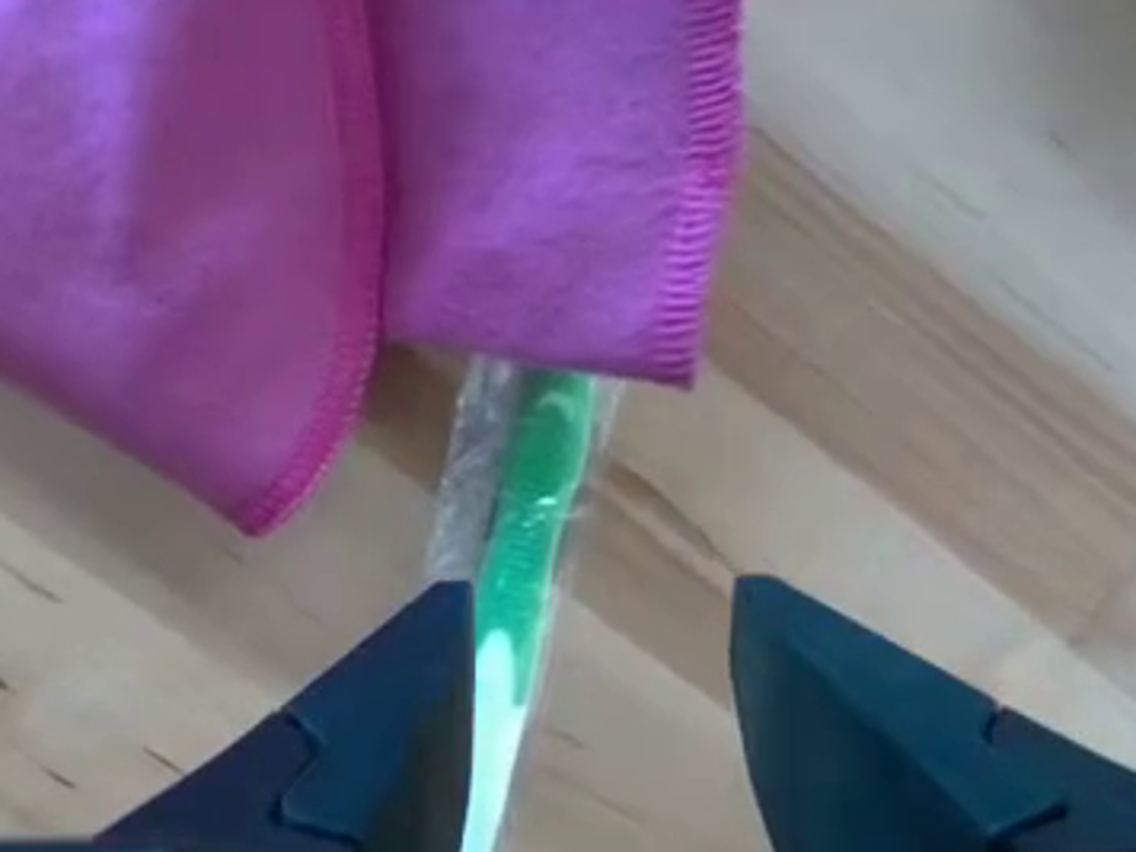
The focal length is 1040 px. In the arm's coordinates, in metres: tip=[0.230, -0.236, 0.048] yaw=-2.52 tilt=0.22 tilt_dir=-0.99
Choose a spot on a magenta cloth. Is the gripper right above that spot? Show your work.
Magenta cloth: pixel (247, 100)
Where the gripper would land: (585, 502)
Offset right in the image ≈ -0.048 m
Offset up in the image ≈ 0.059 m
Image right, in the arm's axes = (cos(yaw), sin(yaw)) = (cos(-2.52), sin(-2.52)) = (-0.813, -0.582)
Image up, in the arm's axes = (-sin(yaw), cos(yaw)) = (0.582, -0.813)
Move = offset right × image right + offset up × image up = -0.048 × (-0.813, -0.582) + 0.059 × (0.582, -0.813) = (0.073, -0.020) m
Goal = tip + move = (0.230, -0.236) + (0.073, -0.020) = (0.303, -0.256) m
Distance to move = √(0.073² + (-0.020)²) = 0.076 m
Lined up (within 0.02 m)? 0.076 ≥ 0.02, so no
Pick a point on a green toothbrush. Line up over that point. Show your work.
Green toothbrush: pixel (524, 515)
Where the gripper would land: (585, 502)
Offset right in the image ≈ -0.010 m
Offset up in the image ≈ -0.002 m
Image right, in the arm's axes = (cos(yaw), sin(yaw)) = (cos(-2.52), sin(-2.52)) = (-0.813, -0.582)
Image up, in the arm's axes = (-sin(yaw), cos(yaw)) = (0.582, -0.813)
Move = offset right × image right + offset up × image up = -0.010 × (-0.813, -0.582) + (-0.002) × (0.582, -0.813) = (0.007, 0.007) m
Goal = tip + move = (0.230, -0.236) + (0.007, 0.007) = (0.237, -0.229) m
Distance to move = √(0.007² + 0.007²) = 0.010 m
Lined up to begin with (within 0.02 m)? 0.010 < 0.02, so yes
